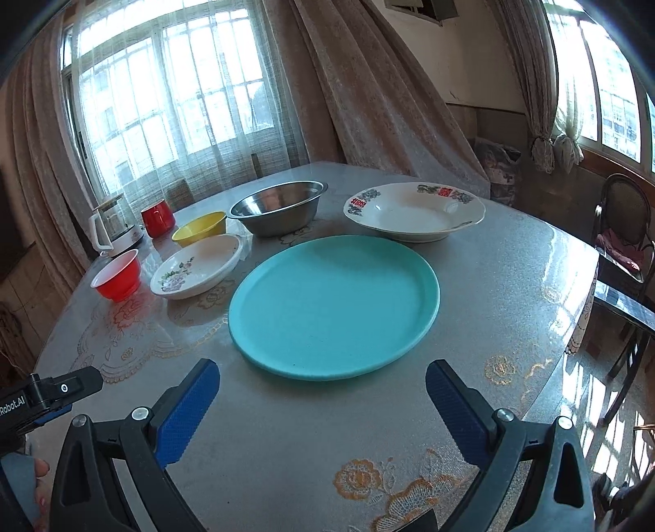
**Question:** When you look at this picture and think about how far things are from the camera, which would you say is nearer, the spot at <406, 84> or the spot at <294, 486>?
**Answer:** the spot at <294, 486>

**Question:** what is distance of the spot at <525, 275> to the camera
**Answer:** That's 21.4 centimetres.

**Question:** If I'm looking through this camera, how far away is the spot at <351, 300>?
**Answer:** The depth is 23.5 centimetres.

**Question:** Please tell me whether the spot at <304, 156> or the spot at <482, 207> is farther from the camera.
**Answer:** The spot at <304, 156>, I'd say.

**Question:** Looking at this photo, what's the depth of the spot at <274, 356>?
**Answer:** That's 19.6 centimetres.

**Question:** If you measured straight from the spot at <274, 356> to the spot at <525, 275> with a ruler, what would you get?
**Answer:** Just about 27.7 centimetres.

